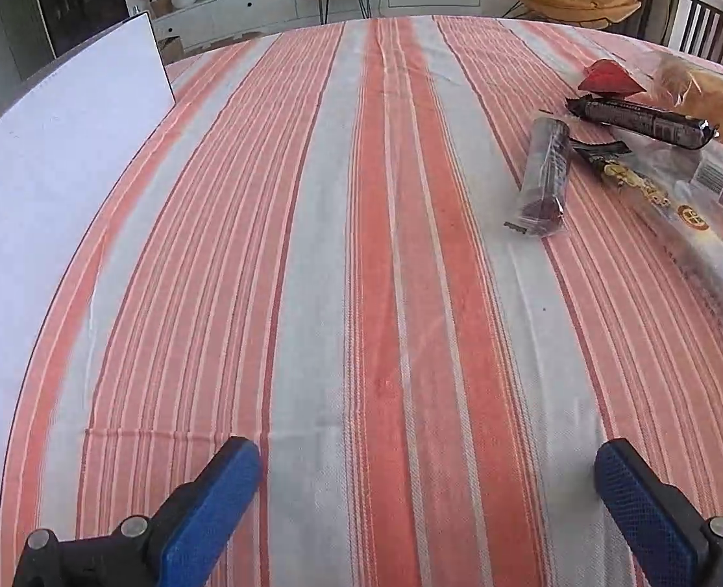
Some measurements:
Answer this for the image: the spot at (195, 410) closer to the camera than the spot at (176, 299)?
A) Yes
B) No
A
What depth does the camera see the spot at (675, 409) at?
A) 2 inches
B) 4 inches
B
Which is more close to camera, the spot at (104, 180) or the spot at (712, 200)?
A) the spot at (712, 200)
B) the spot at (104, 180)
A
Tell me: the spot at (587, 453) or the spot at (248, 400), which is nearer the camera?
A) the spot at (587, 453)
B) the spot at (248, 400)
A
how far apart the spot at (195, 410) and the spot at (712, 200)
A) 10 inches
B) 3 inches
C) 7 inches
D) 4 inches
A
